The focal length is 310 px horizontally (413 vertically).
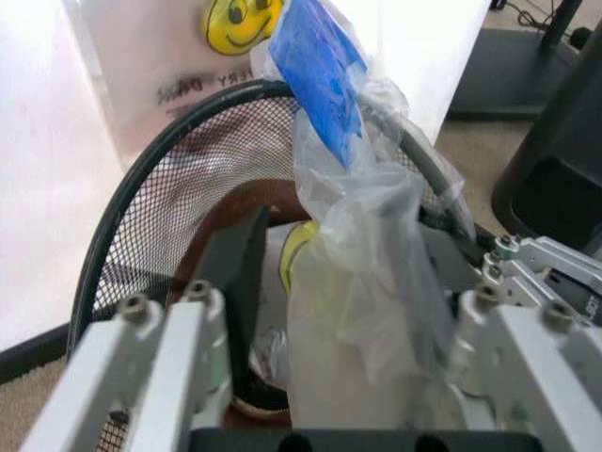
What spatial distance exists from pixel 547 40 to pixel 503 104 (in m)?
0.48

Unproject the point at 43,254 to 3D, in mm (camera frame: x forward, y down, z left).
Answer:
(375, 22, 317)

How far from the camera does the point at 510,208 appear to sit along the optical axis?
71.9 centimetres

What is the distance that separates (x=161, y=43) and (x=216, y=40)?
0.06 meters

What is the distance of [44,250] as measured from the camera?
373 mm

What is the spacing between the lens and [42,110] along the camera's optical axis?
0.29 m

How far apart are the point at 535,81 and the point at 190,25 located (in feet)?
3.88

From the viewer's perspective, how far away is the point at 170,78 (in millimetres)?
326

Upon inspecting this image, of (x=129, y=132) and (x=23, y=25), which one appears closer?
(x=23, y=25)

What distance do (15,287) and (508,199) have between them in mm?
925

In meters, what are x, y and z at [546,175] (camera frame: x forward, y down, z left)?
(0.644, -0.088, -0.524)

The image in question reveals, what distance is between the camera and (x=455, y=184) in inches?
7.31

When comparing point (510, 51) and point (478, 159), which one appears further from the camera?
point (510, 51)

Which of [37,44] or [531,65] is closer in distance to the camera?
[37,44]

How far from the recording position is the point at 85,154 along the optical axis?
1.105 feet

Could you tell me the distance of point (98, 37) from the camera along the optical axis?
25.1 centimetres

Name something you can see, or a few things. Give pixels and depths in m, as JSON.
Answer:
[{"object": "blue strip", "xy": [324, 85], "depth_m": 0.164}]

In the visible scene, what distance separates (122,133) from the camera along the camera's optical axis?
33.4cm
